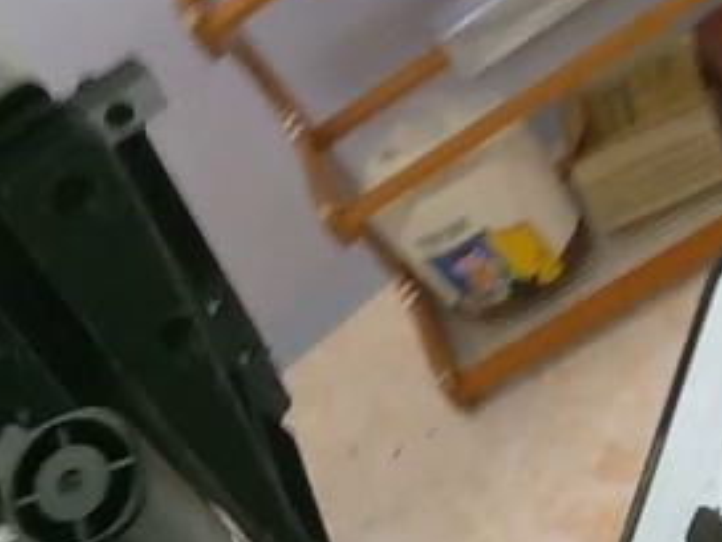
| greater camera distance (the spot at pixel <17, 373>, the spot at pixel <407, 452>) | The spot at pixel <407, 452>. |
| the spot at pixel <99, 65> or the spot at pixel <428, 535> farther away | The spot at pixel <99, 65>. |
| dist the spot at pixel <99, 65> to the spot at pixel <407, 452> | 36.4 centimeters. |
